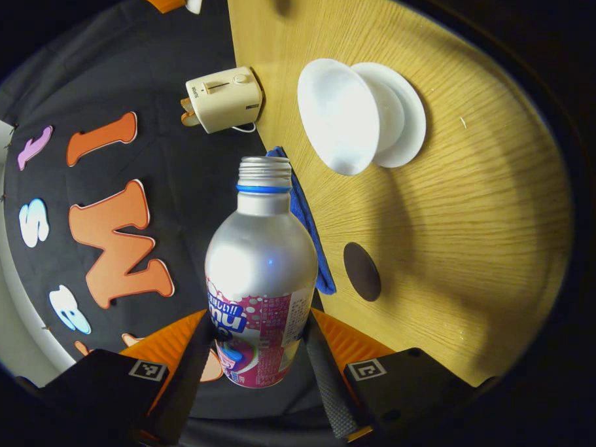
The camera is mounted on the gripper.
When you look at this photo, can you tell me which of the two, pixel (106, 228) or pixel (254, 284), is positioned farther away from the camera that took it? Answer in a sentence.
Pixel (106, 228) is more distant.
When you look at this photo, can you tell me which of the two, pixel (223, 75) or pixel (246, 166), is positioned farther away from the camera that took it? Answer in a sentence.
Pixel (223, 75) is more distant.
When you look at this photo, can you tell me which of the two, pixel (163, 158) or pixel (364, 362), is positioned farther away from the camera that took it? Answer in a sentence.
Pixel (163, 158) is more distant.
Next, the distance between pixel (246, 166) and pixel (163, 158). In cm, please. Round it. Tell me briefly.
Around 55 cm, point to point.
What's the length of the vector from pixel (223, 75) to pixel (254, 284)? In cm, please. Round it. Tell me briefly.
Somewhere around 47 cm.
